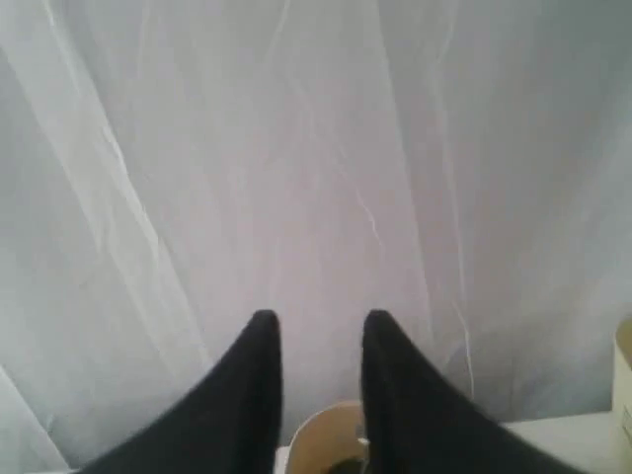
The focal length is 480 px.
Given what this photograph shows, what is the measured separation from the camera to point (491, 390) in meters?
0.622

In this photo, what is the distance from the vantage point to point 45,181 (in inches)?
20.08

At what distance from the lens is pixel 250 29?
433mm

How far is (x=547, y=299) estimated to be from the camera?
55.8 cm

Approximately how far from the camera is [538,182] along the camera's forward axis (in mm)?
495

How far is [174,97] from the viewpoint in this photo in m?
0.464

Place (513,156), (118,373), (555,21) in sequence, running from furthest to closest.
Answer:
1. (118,373)
2. (513,156)
3. (555,21)

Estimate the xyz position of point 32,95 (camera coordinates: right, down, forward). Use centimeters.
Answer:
(-27.0, -11.5, 47.0)

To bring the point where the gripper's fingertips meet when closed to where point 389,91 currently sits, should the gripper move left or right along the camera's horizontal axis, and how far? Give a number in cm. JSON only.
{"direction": "right", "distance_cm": 6.9}

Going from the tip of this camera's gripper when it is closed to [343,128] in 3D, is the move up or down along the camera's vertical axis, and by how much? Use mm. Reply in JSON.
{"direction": "up", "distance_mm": 116}

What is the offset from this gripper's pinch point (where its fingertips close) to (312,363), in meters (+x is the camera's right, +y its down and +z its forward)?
(-0.004, 0.154, 0.491)

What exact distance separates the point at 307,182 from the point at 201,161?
10.9 cm

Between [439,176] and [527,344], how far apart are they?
251 millimetres

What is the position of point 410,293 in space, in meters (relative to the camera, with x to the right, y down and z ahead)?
(0.111, 0.091, 0.560)

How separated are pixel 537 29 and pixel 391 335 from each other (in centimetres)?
41.9

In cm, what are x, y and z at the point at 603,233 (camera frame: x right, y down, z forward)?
(30.7, 2.0, 52.0)

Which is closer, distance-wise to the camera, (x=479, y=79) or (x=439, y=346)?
(x=479, y=79)

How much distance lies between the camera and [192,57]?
44.7cm

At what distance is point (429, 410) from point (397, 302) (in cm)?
50.3

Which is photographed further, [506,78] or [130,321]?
[130,321]

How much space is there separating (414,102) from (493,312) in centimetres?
27.1

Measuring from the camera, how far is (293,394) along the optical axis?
2.084 feet

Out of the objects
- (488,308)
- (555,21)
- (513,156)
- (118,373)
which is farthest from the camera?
(118,373)

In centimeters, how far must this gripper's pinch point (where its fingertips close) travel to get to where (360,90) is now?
36.9

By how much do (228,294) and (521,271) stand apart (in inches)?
13.09

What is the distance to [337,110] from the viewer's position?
46.4 centimetres

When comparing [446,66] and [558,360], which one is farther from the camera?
[558,360]
